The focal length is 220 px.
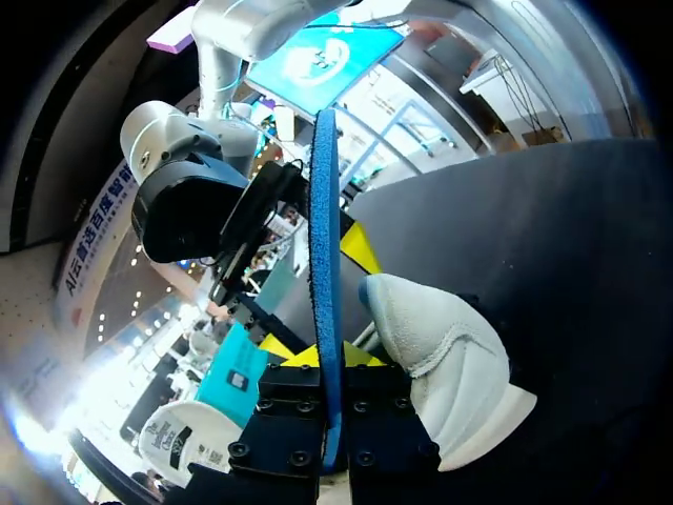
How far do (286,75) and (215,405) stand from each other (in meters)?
1.710

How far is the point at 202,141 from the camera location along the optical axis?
0.541 feet

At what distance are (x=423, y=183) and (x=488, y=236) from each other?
267 millimetres

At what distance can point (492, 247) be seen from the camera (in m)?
0.180

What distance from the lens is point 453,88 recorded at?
1.213 meters

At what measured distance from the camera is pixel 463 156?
1764mm

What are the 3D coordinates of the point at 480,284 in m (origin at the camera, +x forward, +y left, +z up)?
(0.173, -0.134, -0.025)

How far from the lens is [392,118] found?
6.333 feet

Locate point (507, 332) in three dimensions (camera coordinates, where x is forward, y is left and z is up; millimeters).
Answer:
(121, -127, -55)

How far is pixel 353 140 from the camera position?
354.8cm

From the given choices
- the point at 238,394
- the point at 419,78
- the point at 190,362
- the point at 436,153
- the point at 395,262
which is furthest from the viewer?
the point at 190,362

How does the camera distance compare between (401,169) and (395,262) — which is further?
(401,169)

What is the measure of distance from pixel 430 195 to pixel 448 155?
2.304 m

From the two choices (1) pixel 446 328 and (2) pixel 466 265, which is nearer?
(1) pixel 446 328

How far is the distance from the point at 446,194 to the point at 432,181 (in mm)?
87

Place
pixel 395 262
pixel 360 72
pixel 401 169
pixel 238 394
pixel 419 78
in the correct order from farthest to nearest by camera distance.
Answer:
1. pixel 401 169
2. pixel 419 78
3. pixel 360 72
4. pixel 238 394
5. pixel 395 262

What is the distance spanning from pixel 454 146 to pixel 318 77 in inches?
68.82

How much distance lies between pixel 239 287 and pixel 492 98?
113.3cm

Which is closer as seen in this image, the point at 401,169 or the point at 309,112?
the point at 309,112

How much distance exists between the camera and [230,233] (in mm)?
155

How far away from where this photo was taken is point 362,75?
1.124 meters

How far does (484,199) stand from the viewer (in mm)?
227

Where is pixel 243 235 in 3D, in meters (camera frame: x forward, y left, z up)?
(0.159, 0.070, 0.017)
